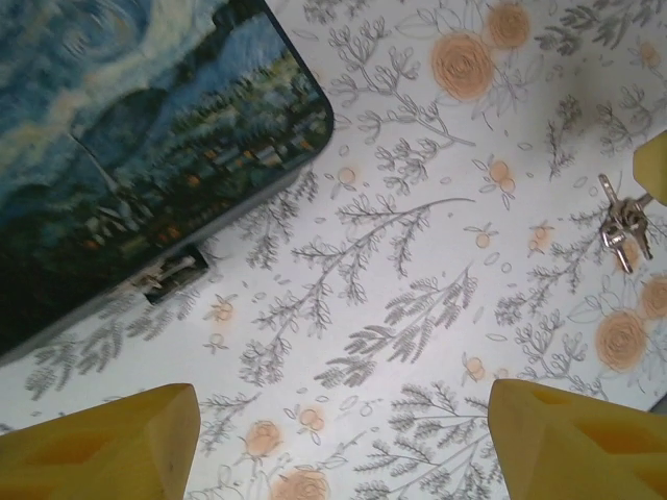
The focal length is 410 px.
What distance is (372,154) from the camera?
0.734ft

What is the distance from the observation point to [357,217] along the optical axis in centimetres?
22.2

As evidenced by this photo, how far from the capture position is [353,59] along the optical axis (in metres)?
0.221

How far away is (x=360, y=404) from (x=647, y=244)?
21.8 cm

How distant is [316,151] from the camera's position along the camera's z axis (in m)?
0.138

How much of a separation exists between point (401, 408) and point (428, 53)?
20.3 cm

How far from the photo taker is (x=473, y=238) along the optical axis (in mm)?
238

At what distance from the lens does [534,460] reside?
0.074 m

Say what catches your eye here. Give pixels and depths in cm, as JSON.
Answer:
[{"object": "small metal latch", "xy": [173, 276], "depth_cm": 17.2}, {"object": "dark blue painted box", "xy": [137, 156], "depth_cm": 12.5}, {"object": "keys", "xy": [623, 223], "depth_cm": 26.2}]

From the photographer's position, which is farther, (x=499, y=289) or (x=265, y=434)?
(x=499, y=289)

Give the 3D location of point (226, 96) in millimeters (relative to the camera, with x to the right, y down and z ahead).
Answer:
(-36, -50, 131)

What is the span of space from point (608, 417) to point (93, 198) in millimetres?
139

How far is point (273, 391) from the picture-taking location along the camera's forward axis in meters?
0.212

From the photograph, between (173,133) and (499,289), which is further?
(499,289)

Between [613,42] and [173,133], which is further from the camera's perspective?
[613,42]

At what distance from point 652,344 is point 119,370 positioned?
0.325 m

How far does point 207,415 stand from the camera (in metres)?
0.205

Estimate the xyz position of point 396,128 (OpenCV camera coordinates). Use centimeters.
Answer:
(3.3, -6.8, 22.7)
